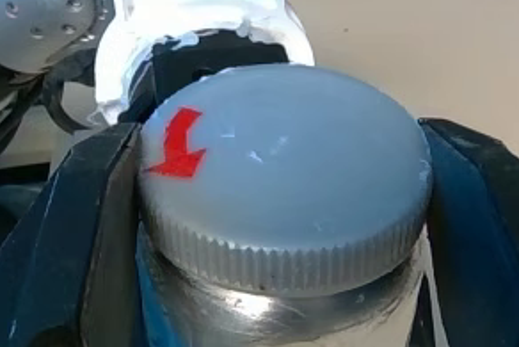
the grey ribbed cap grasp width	4.8 centimeters
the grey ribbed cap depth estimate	11.8 centimeters
